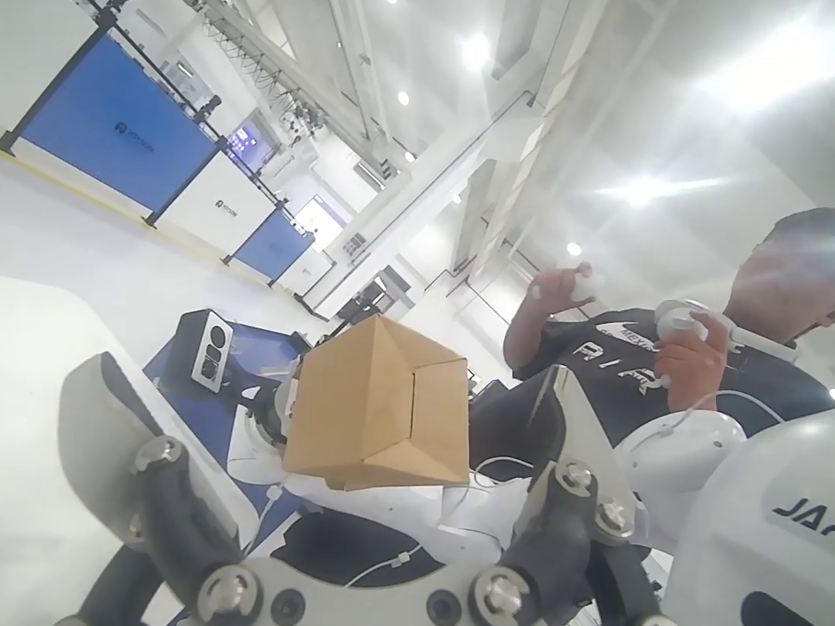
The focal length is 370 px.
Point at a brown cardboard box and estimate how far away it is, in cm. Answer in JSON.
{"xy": [379, 412], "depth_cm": 19.0}
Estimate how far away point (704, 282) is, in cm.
557.6
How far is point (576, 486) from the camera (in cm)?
8.3
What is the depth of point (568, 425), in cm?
10.0
